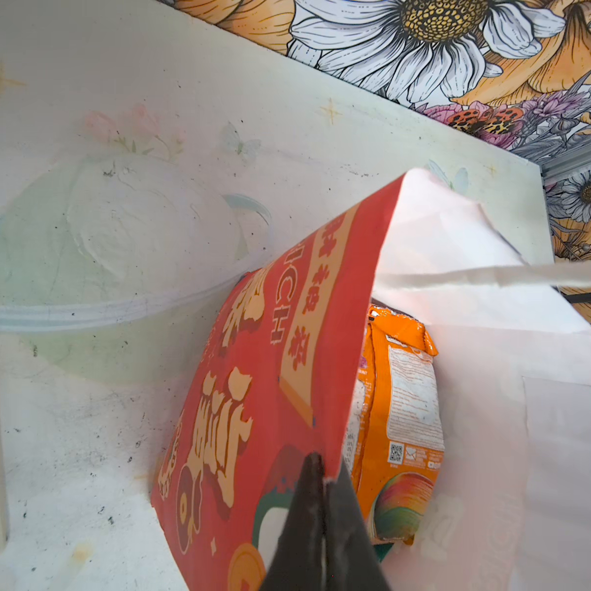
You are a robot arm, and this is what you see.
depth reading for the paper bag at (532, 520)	20.1 centimeters
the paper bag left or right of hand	right
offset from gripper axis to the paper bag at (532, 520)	12.7 centimeters to the right; 12.2 centimeters down
